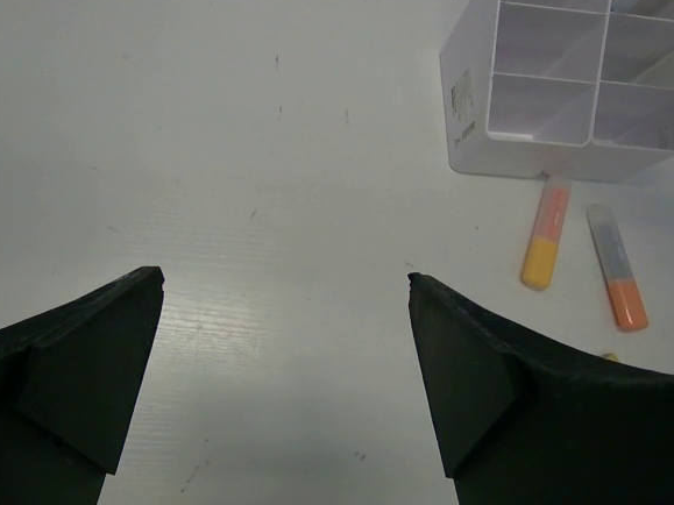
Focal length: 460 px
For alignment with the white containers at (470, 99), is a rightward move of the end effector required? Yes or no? yes
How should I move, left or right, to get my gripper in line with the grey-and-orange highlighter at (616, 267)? right
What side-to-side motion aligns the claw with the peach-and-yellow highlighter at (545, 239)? 22.5 centimetres right
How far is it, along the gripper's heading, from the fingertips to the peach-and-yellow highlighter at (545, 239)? 17.4 centimetres
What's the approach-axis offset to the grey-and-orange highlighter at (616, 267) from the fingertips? 15.7 centimetres
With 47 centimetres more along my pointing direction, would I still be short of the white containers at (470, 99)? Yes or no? no
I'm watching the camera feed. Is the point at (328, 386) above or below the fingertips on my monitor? below
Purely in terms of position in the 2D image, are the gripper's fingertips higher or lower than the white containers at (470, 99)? lower
